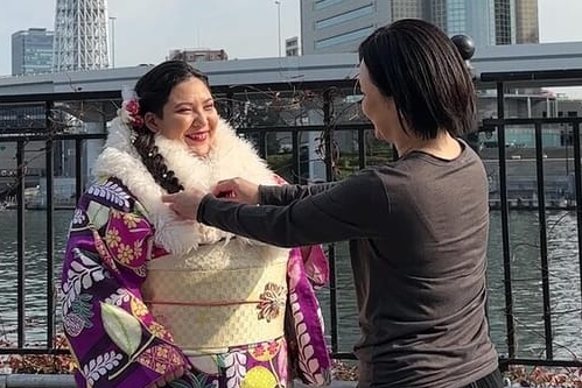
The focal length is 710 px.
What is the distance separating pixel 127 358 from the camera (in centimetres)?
175

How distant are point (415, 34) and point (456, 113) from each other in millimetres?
200

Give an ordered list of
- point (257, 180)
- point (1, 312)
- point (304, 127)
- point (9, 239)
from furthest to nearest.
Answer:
point (9, 239) > point (1, 312) > point (304, 127) > point (257, 180)

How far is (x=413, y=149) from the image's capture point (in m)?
1.63

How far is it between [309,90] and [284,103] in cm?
15

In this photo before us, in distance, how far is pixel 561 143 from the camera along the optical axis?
5.32m

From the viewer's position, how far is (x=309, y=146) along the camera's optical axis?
3.16 m

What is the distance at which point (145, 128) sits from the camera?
6.72ft

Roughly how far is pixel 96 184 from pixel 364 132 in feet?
4.43

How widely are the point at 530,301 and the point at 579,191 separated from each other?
3.09 m

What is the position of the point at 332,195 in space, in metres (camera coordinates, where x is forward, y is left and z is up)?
(1.57, -0.09, 0.00)

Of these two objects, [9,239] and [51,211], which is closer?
[51,211]

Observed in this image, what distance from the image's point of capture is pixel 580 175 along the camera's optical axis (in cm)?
289

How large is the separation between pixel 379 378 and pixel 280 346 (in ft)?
1.57

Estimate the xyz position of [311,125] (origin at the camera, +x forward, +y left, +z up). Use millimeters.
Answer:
(3008, -89, 292)

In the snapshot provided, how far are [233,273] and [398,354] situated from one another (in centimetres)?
55

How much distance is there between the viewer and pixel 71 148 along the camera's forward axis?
3617 millimetres

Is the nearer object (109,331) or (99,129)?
(109,331)

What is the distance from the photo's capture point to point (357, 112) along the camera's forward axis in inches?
116

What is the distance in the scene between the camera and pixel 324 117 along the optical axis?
301 centimetres

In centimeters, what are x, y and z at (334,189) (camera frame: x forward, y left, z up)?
(158, -10, 1)

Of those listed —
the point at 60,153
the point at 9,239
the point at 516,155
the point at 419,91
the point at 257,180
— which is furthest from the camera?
the point at 9,239

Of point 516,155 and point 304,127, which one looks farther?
point 516,155
